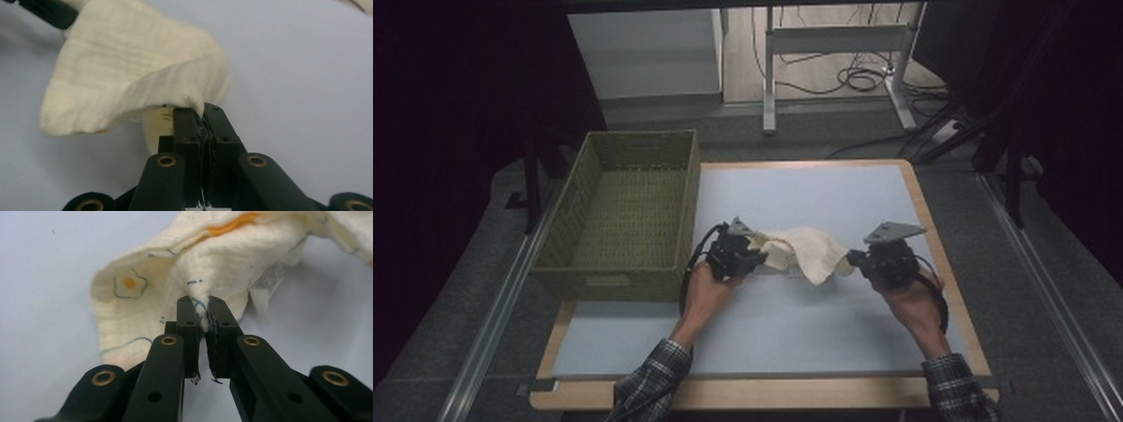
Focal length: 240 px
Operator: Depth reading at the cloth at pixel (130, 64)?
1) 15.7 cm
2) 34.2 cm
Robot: 1
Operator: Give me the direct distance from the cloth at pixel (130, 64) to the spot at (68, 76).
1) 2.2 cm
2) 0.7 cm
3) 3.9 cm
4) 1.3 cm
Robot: 3
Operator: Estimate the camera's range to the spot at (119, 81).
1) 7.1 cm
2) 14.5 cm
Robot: 2
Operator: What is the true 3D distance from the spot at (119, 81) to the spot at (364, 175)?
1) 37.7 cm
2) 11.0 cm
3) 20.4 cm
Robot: 3
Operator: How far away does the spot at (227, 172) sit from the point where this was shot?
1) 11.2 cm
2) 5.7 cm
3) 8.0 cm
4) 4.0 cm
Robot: 3
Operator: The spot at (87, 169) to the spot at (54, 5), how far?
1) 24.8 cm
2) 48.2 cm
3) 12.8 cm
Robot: 3
